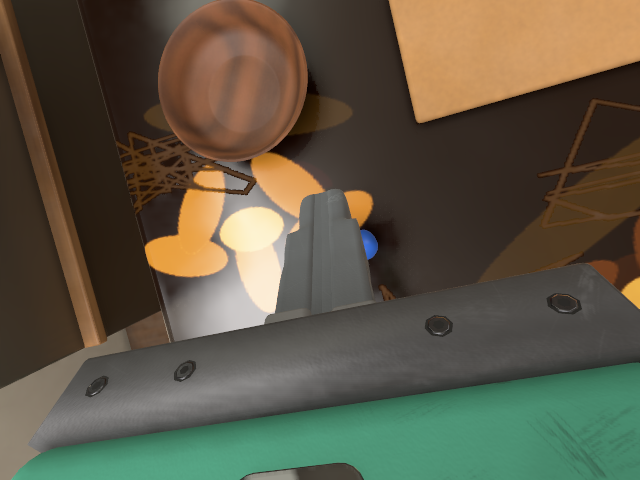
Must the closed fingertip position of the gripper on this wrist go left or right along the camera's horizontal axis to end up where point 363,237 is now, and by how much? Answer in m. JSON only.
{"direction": "right", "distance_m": 0.032}

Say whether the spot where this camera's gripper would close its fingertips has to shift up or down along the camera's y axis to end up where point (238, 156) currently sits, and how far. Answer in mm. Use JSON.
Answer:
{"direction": "up", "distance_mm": 54}

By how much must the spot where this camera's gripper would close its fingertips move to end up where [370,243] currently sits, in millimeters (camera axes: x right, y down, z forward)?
(38, 17, 110)

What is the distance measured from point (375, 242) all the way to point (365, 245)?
11 mm

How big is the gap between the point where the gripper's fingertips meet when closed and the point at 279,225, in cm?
14.8

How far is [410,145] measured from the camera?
10.70 inches

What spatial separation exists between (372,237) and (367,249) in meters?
0.012

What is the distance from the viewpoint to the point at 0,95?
0.443 m

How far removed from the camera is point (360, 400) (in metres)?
0.052

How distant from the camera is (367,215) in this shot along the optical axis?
28.2 centimetres

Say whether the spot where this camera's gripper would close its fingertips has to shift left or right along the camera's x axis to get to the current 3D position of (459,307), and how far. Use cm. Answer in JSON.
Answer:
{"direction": "right", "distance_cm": 2.3}

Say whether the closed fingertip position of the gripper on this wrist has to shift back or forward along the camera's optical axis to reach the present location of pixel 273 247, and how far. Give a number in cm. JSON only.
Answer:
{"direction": "forward", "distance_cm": 14.5}

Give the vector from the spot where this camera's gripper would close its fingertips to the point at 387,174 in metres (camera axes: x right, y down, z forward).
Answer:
(0.055, -0.042, 0.125)

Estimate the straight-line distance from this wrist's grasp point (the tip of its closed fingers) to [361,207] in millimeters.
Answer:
135

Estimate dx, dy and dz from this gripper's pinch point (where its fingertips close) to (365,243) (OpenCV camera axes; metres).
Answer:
(0.034, 0.017, 0.108)

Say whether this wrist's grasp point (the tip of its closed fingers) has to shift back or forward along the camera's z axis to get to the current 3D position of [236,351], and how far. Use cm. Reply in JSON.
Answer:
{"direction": "back", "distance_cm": 8.6}

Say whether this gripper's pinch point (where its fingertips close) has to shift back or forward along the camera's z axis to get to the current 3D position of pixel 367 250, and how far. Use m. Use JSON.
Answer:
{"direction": "forward", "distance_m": 0.109}

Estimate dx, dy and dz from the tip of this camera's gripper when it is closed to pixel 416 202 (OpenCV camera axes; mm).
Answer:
(79, -18, 123)

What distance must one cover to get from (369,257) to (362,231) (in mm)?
22

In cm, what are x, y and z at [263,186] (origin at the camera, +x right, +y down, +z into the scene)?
(-5.1, -4.9, 29.3)
